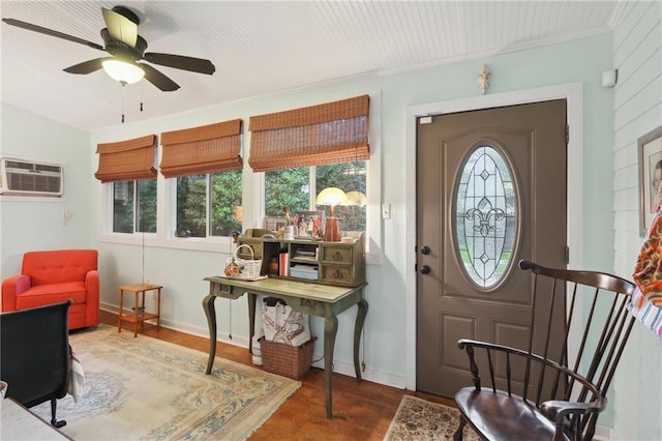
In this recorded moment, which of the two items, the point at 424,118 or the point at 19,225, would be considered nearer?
the point at 424,118

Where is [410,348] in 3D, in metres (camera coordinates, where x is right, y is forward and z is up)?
(0.61, 2.46, -0.99)

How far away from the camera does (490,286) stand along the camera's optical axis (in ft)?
7.35

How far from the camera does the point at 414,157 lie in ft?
8.02

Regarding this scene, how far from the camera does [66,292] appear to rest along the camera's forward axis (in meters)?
3.49

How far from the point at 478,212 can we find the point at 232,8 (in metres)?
2.14

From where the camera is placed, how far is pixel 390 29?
2.09 meters

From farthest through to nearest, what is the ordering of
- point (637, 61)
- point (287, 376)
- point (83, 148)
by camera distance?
point (83, 148) > point (287, 376) > point (637, 61)

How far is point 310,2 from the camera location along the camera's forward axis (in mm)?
1919

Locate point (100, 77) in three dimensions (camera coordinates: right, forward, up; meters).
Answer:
(-2.31, 3.19, 1.44)

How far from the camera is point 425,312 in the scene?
2434 mm

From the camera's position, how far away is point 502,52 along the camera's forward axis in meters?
2.19

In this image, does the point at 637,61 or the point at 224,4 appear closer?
the point at 637,61

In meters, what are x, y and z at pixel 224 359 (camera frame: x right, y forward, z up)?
(-0.99, 2.99, -1.30)

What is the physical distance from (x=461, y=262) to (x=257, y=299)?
6.46ft

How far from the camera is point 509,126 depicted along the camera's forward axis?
7.13 feet

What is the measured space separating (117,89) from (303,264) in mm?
2801

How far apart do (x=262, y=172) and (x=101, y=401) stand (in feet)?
7.33

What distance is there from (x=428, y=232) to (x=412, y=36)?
1371 mm

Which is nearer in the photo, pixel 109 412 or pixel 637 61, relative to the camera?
pixel 637 61

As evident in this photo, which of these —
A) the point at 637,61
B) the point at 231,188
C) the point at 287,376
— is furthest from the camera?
the point at 231,188

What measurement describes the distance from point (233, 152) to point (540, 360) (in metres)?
2.99

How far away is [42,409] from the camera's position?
2.20 meters
